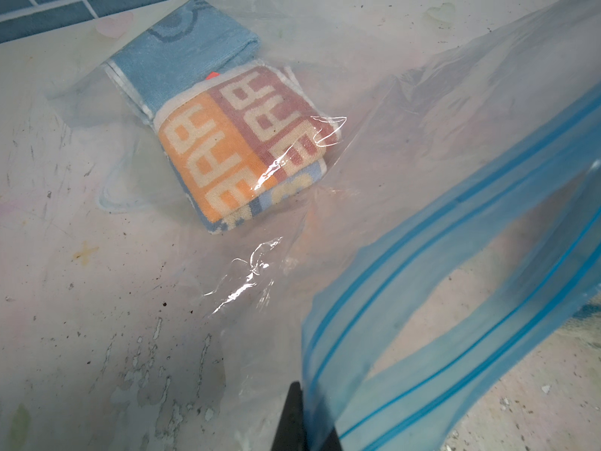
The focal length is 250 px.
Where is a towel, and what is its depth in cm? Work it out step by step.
Position in the image: (196, 43)
Edge pixels: (125, 93), (234, 20)
Size in pixels = sqrt((234 - 125)^2 + (93 - 20)^2) = 131 px
True size ≈ 13.3 cm
Distance from the camera = focal length * true size / size in pixels = 250 * 13.3 / 131 = 25.4 cm
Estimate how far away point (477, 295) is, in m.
0.197
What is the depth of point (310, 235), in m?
0.220
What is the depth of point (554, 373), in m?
0.180
